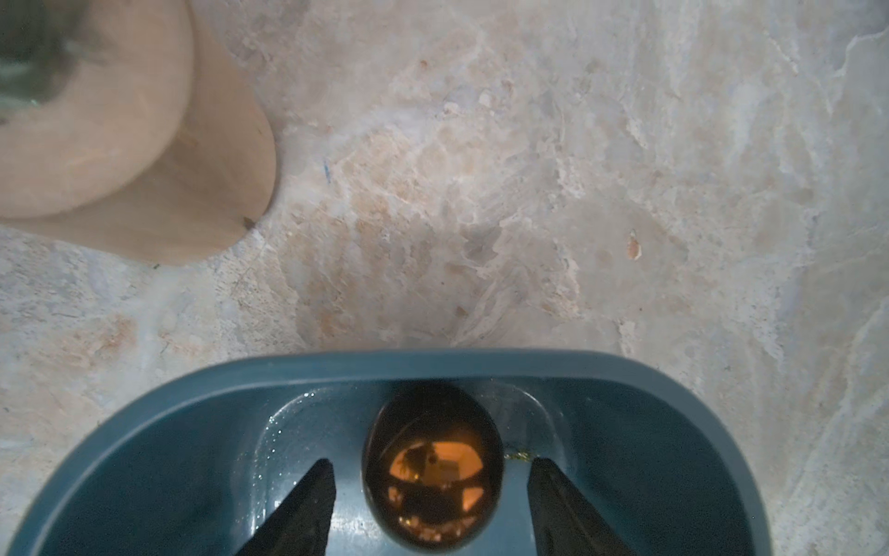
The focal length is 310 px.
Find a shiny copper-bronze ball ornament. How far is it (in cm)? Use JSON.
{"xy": [433, 450], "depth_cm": 9.1}
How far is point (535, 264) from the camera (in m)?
0.141
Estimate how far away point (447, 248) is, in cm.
13.7
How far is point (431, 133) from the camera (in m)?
0.137
